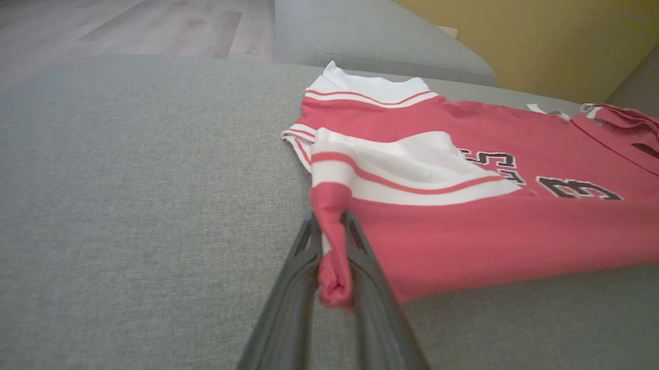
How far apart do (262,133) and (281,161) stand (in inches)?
1.53

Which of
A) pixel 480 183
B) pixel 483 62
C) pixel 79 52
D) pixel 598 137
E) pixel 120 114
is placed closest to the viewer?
pixel 480 183

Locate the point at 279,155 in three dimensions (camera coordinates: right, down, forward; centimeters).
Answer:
(-3.9, -3.3, 20.0)

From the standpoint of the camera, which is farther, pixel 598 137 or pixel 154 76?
pixel 598 137

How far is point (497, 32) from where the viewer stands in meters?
0.729

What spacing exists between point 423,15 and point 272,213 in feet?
4.315

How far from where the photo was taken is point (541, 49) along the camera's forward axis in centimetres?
61.5

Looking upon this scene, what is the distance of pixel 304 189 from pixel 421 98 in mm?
195

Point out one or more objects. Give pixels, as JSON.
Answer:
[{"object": "garment", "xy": [463, 232]}]

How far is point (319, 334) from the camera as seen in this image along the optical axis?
0.408ft

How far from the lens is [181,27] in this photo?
1.474m

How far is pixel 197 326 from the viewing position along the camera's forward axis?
117 millimetres

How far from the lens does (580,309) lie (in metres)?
0.157

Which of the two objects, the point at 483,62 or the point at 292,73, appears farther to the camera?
the point at 483,62

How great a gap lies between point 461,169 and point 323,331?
14.1 centimetres

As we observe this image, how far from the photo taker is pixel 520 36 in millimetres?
662

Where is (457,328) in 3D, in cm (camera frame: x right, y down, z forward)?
(7.1, 7.3, 13.8)

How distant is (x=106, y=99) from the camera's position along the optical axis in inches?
8.92
